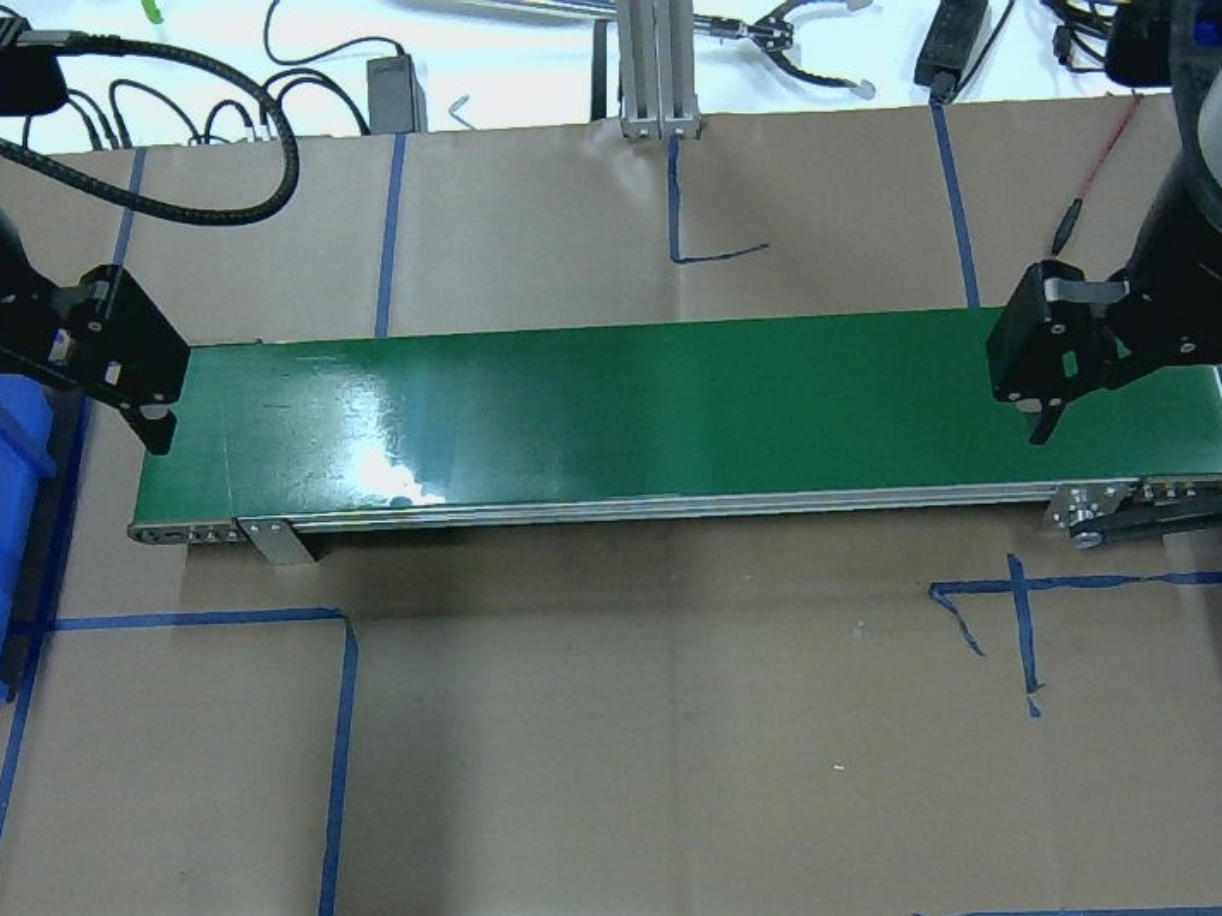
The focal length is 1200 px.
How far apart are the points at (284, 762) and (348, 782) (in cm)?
5.1
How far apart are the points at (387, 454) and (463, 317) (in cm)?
19.1
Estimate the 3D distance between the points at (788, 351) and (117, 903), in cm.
60.9
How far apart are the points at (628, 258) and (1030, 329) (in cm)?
62.4
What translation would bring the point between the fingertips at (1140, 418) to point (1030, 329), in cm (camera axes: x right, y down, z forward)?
-7.4, -2.1, -8.0
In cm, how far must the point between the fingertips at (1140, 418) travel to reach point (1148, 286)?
12.3
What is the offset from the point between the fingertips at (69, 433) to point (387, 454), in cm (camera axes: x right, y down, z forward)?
8.4, -3.1, 29.9
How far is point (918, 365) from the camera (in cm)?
87.3
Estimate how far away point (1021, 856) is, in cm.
79.7
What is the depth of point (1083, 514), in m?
0.861
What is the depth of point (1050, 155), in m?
1.040
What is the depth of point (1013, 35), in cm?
121.1
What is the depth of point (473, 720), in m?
0.858
